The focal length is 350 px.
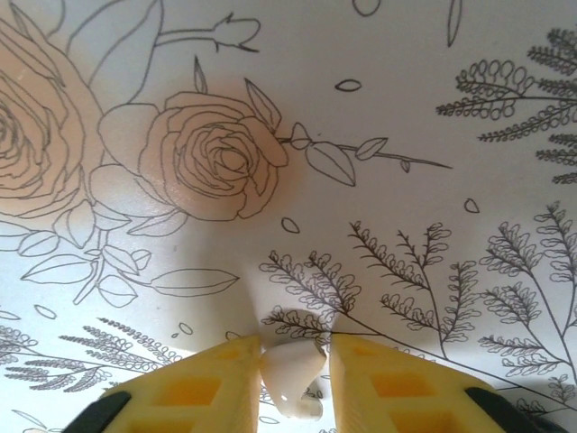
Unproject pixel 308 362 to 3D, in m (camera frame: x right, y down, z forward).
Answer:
(0.004, 0.037, 0.088)

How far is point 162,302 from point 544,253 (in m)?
0.089

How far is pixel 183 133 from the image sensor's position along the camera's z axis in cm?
6.5

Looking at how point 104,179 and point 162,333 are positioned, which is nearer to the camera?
point 104,179

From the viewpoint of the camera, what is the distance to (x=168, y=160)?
0.068 m

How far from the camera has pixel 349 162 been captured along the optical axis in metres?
0.068

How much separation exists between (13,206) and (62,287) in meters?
0.022

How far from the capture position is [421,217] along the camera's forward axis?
0.242 feet

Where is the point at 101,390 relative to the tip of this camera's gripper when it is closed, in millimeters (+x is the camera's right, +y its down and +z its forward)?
(-57, 15, 9)

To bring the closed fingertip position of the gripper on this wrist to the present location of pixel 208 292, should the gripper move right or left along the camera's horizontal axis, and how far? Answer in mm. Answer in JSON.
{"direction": "left", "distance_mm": 21}

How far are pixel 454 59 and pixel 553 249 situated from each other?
0.162ft

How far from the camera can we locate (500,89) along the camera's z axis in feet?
0.201

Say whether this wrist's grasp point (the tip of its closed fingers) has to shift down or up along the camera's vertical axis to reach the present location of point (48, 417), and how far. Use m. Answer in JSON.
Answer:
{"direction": "down", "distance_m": 0.027}

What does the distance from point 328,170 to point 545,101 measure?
0.133ft

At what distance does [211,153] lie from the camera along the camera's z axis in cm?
6.7

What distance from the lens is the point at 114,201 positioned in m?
0.072

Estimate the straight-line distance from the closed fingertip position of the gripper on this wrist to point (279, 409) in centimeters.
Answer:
1.8

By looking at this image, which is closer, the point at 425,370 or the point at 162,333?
the point at 425,370

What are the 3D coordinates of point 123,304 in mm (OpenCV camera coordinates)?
(-41, 22, 86)

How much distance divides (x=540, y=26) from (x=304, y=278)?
6.4cm

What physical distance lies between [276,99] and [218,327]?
0.058 m

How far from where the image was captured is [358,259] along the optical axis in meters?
0.079

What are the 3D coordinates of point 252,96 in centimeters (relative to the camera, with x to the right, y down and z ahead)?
(-0.7, -2.1, 6.2)

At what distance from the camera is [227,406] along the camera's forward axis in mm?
59
